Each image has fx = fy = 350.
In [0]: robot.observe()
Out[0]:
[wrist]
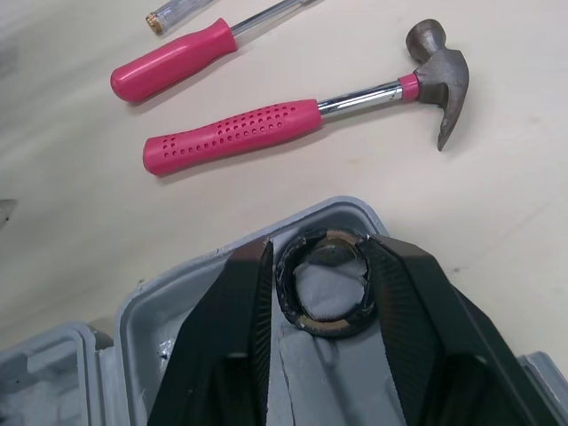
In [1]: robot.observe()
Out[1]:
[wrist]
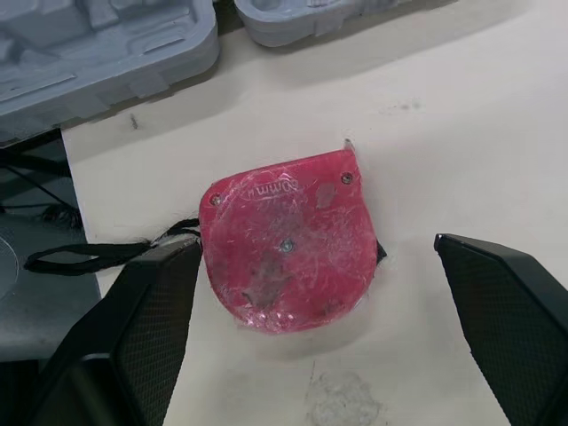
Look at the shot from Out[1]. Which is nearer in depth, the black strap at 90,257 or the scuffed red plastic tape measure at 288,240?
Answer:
the scuffed red plastic tape measure
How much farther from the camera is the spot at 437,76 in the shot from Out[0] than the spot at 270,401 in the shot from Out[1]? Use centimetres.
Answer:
5.6 cm
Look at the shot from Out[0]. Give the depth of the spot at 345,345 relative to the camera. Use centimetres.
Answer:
14.0 cm
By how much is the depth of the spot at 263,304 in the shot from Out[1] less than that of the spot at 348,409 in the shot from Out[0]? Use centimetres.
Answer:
2.3 cm
